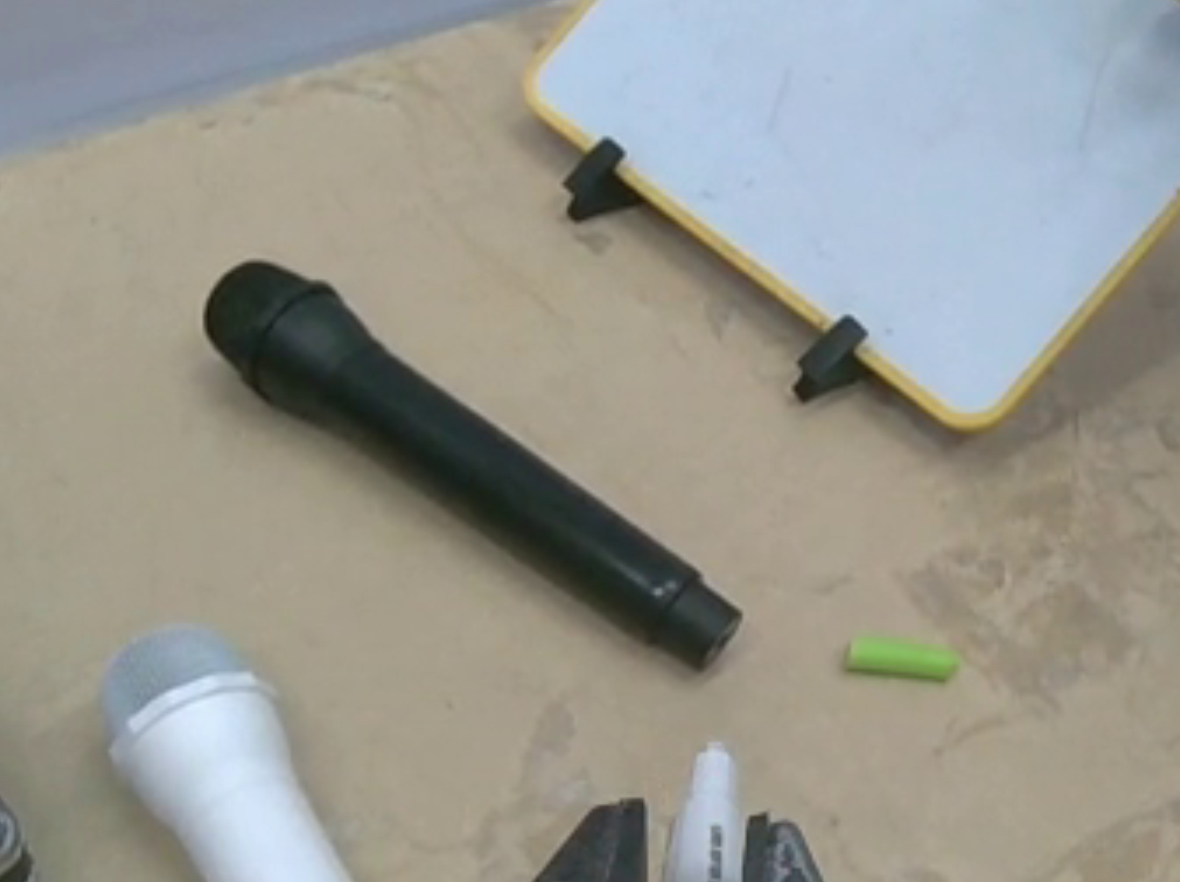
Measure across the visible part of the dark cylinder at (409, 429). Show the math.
Actual size ≈ 22.8 cm
Endpoints: (221, 284), (709, 660)
Size in the image = √((709 − 221)² + (660 − 284)²) = 616 px
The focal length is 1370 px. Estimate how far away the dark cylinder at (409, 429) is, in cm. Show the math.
Depth = focal length × actual size / size in the image = 1370 × 22.8 / 616 = 50.7 cm
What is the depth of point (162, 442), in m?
0.501
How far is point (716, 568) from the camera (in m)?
0.523
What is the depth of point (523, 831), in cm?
43.3
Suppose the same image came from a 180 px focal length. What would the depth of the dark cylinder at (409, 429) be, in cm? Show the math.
Depth = focal length × actual size / size in the image = 180 × 22.8 / 616 = 6.7 cm
